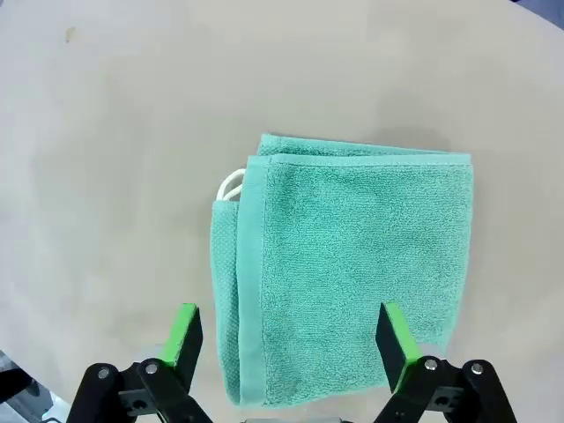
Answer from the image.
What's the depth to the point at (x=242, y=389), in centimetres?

20.6

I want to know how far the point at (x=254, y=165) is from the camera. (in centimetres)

21.1

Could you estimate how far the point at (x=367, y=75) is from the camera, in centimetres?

21.4

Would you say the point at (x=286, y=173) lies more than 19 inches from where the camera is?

No

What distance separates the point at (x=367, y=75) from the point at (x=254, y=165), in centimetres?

10.8

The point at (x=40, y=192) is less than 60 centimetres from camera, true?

Yes

